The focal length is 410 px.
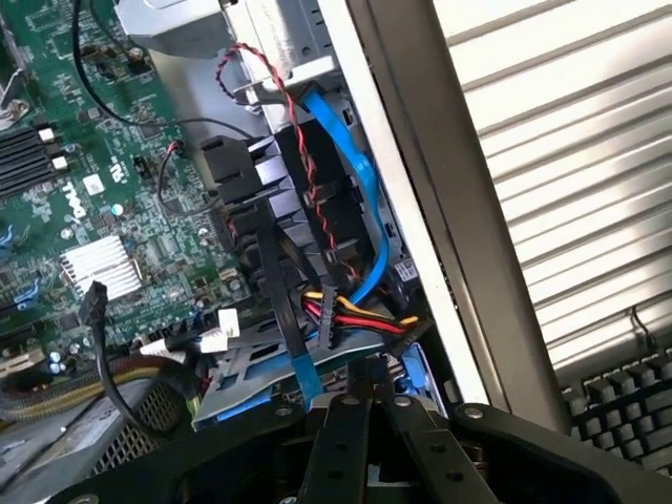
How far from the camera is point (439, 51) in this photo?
17.2 cm

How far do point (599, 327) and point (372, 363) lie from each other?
1.101ft

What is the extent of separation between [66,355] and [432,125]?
0.319 meters

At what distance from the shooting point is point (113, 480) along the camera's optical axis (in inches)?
2.95

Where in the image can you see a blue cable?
(365, 173)

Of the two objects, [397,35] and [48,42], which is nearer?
[397,35]

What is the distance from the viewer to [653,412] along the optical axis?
1.162 ft

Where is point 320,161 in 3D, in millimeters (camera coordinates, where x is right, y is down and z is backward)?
(-9, -55, -238)

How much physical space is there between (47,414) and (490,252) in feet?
0.862

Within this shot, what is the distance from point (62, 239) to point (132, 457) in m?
0.172

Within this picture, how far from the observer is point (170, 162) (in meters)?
0.311

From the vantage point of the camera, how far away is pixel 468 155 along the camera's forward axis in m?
0.176

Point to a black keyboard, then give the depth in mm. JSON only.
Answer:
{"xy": [620, 411], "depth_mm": 352}

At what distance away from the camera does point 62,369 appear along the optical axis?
0.309m

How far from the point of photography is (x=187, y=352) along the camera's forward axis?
27.9cm

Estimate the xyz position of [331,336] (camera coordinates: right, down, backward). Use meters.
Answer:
(-0.002, 0.030, -0.154)

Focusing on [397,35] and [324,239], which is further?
[324,239]

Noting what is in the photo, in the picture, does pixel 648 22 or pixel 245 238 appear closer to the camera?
pixel 245 238

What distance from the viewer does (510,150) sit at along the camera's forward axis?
0.359 metres
